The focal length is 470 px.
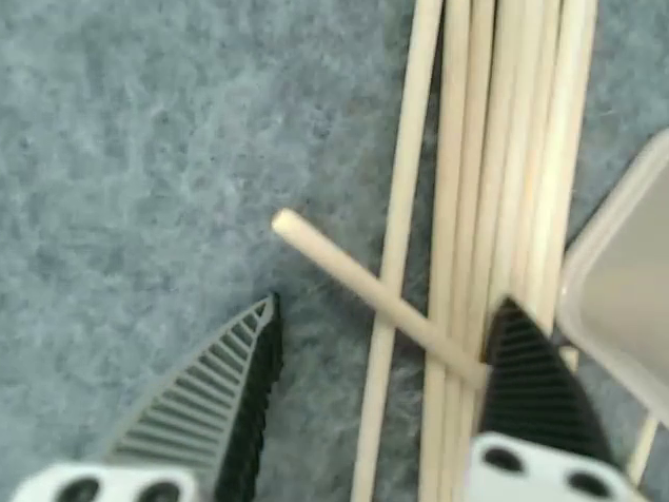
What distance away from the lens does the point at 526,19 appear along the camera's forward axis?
12.6cm

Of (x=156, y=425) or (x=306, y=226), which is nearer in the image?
(x=156, y=425)

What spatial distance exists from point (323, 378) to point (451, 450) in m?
0.045

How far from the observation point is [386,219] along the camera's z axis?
124mm

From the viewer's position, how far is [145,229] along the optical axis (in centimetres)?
10.7

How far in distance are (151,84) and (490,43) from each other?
0.085m

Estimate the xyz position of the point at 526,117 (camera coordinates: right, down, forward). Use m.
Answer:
(0.051, -0.036, 0.129)

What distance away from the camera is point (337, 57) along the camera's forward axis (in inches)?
4.49

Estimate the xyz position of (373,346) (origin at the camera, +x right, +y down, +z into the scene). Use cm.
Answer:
(1.0, 2.5, 12.6)

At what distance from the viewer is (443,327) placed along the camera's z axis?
130mm

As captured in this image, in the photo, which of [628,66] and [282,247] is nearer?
[282,247]

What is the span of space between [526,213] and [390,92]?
0.051 meters

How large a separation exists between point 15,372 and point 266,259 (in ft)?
0.197

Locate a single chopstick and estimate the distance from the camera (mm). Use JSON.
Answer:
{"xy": [366, 284], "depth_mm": 119}

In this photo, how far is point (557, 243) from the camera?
5.42 inches

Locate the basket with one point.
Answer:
(629,284)

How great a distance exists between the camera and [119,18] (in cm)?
9.9

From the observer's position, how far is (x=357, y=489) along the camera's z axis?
12.9cm
